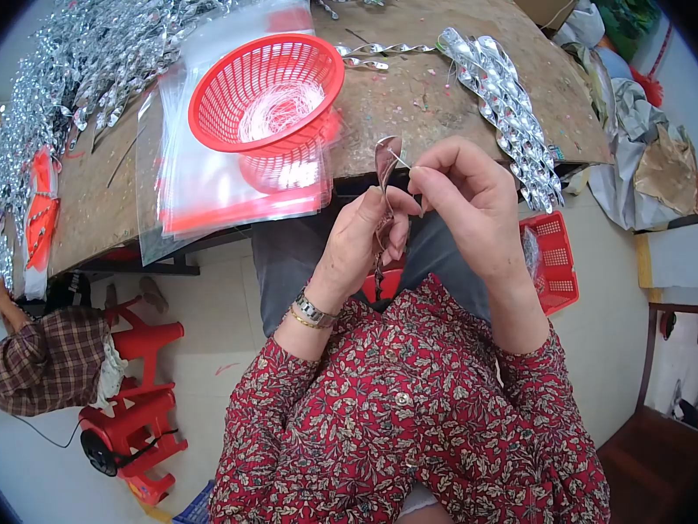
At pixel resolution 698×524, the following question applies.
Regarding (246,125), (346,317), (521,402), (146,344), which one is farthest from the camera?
(146,344)

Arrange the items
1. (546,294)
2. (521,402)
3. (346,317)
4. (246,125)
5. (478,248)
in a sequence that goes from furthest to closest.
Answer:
(546,294)
(346,317)
(246,125)
(521,402)
(478,248)

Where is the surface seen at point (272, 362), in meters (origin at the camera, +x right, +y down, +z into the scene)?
(-0.087, 0.115, 0.282)

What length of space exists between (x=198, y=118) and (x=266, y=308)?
30.0 centimetres

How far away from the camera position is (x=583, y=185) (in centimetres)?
92.0

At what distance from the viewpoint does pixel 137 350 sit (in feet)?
2.598

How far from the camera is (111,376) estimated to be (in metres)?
0.601

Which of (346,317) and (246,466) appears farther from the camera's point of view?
(346,317)

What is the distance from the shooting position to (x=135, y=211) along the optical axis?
12.92 inches

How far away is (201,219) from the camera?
303mm

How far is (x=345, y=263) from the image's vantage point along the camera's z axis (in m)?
0.244

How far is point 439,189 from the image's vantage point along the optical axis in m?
0.172

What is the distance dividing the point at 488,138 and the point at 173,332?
129.9 centimetres

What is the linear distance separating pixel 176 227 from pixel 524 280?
401 mm

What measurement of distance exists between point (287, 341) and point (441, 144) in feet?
0.797

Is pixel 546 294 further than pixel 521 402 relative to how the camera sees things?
Yes

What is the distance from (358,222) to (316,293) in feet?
0.277

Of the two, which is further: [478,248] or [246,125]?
[246,125]

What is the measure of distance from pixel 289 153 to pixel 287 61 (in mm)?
143

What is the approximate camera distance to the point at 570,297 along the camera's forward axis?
2.738ft

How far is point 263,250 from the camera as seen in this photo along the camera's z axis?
1.311ft

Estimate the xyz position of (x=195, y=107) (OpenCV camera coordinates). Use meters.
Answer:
(-0.184, -0.189, 0.246)

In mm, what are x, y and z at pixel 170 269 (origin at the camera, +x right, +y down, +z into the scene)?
(-790, 29, 1000)
